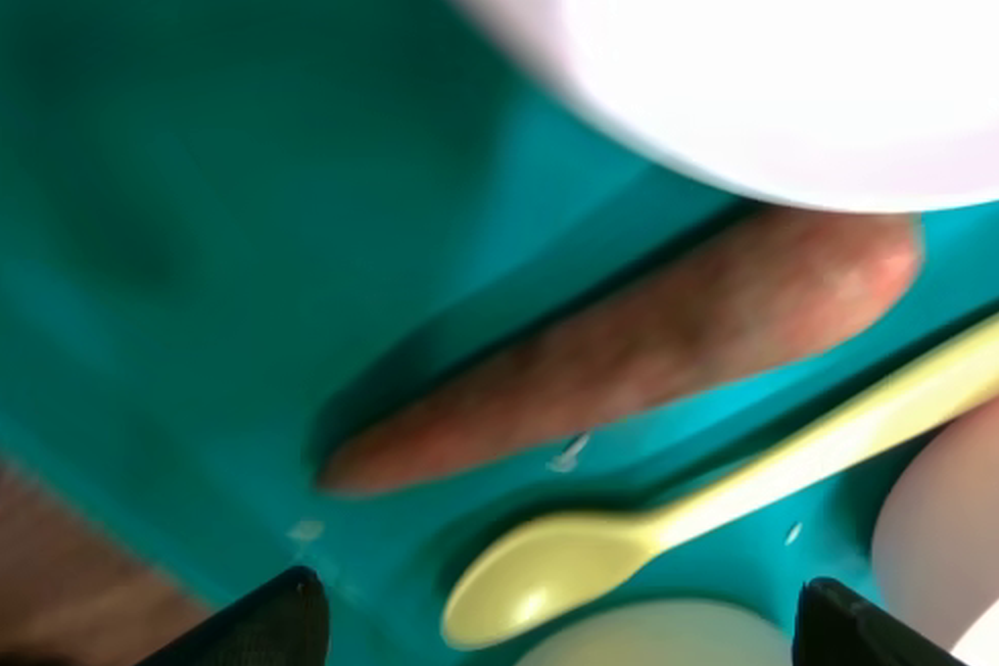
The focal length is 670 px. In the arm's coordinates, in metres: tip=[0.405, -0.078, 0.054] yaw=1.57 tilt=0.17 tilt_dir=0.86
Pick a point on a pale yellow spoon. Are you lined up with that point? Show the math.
Pale yellow spoon: at (767, 479)
Spot straight below the gripper: (534, 444)
Gap right in the image ≈ 0.054 m
Gap up in the image ≈ -0.023 m
Image right, in the arm's axes = (cos(yaw), sin(yaw)) = (cos(1.57), sin(1.57)) = (0.001, 1.000)
Image up, in the arm's axes = (-sin(yaw), cos(yaw)) = (-1.000, 0.001)
Move = gap right × image right + gap up × image up = 0.054 × (0.001, 1.000) + (-0.023) × (-1.000, 0.001) = (0.023, 0.054) m
New position = tip + move = (0.405, -0.078) + (0.023, 0.054) = (0.428, -0.024) m
Distance to move = √(0.023² + 0.054²) = 0.059 m
Lined up (within 0.02 m)? 0.059 ≥ 0.02, so no
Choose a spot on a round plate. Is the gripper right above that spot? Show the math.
Round plate: at (869, 80)
Spot straight below the gripper: (534, 444)
Gap right in the image ≈ 0.055 m
Gap up in the image ≈ 0.063 m
Image right, in the arm's axes = (cos(yaw), sin(yaw)) = (cos(1.57), sin(1.57)) = (0.001, 1.000)
Image up, in the arm's axes = (-sin(yaw), cos(yaw)) = (-1.000, 0.001)
Move = gap right × image right + gap up × image up = 0.055 × (0.001, 1.000) + 0.063 × (-1.000, 0.001) = (-0.063, 0.055) m
New position = tip + move = (0.405, -0.078) + (-0.063, 0.055) = (0.342, -0.023) m
Distance to move = √((-0.063)² + 0.055²) = 0.084 m
Lined up (within 0.02 m)? 0.084 ≥ 0.02, so no
